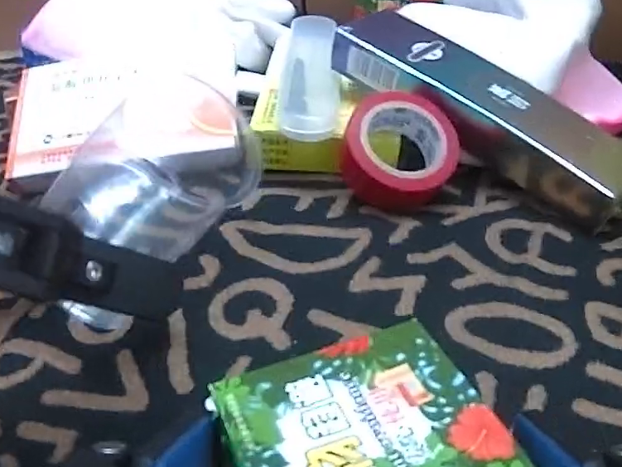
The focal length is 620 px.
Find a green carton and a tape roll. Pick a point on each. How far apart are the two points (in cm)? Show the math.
Green carton: pixel (373, 464), depth: about 11.5 cm
Tape roll: pixel (378, 182), depth: about 23.1 cm
Gap across the image: about 7.0 cm
Depth gap = 23.1 - 11.5 = 11.6 cm
Straight-line distance = sqrt(gap across the image^2 + depth gap^2) = sqrt(7.0^2 + 11.6^2) = 13.5 cm
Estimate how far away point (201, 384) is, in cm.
17.3
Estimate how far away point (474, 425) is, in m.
0.121
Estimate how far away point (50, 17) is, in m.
0.303
